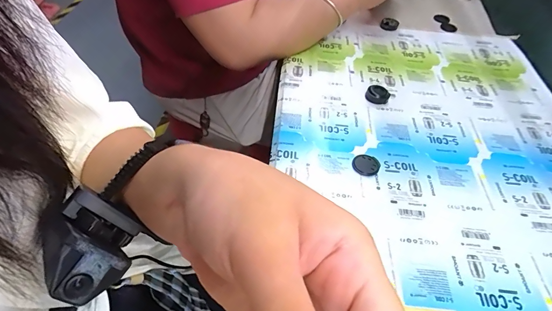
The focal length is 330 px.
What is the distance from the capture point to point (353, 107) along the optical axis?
1.438ft

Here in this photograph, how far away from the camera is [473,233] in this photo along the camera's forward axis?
32.2 centimetres

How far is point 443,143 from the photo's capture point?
1.323ft

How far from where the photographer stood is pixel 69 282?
0.477 feet

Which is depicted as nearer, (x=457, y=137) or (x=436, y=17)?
(x=457, y=137)

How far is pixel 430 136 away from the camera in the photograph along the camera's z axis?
16.18 inches

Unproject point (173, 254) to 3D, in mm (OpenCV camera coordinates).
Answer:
(-128, 124, 414)

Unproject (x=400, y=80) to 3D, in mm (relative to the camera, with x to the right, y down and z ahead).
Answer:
(182, -110, 485)

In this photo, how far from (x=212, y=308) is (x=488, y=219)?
32.8cm

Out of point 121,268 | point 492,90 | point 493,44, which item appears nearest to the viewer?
point 121,268

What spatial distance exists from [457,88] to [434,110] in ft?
0.24

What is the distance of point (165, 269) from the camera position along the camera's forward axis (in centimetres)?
35.4

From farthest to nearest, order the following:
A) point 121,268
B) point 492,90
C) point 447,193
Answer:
point 492,90, point 447,193, point 121,268

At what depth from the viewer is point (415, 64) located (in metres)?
0.52

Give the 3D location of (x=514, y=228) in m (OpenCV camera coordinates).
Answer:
(0.237, 0.072, 0.329)

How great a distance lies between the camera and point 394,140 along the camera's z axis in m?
0.40

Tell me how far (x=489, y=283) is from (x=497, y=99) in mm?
292

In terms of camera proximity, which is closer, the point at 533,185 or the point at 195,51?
the point at 533,185

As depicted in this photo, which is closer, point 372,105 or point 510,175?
point 510,175

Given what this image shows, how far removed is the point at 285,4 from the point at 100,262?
1.475 ft

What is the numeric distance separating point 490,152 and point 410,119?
0.10m

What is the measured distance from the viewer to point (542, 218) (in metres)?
0.34

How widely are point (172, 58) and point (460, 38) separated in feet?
1.73
